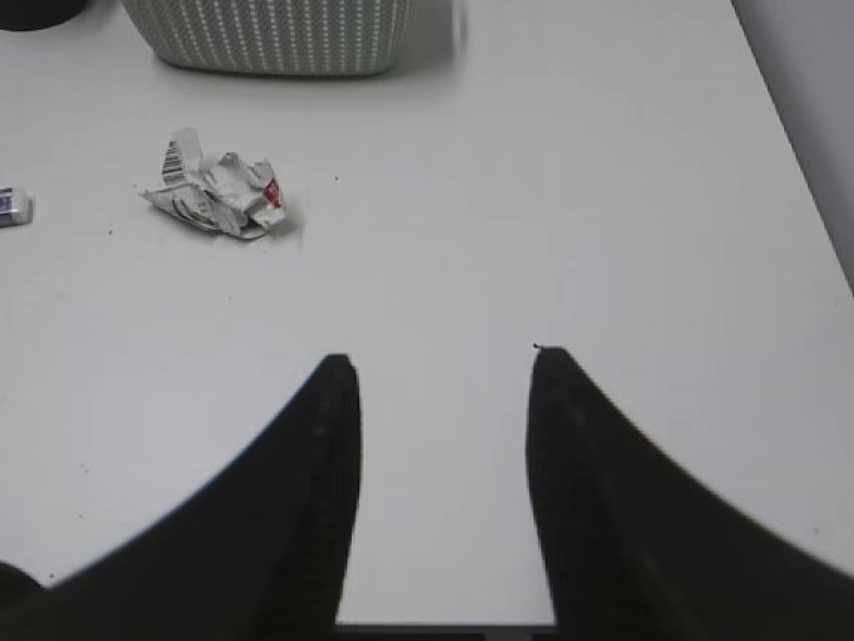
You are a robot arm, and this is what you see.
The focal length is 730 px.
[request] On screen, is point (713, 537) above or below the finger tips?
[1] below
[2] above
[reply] 1
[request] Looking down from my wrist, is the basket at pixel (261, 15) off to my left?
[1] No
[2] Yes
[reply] 2
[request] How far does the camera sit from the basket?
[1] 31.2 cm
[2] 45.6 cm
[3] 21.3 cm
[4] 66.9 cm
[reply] 2
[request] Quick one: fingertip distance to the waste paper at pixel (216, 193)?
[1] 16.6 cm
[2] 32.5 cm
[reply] 2
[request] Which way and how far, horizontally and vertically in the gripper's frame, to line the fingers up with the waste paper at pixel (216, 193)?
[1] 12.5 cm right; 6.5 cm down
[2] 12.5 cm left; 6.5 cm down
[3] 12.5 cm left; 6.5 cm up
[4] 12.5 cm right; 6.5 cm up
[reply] 2
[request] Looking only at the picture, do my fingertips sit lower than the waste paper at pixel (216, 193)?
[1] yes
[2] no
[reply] 1
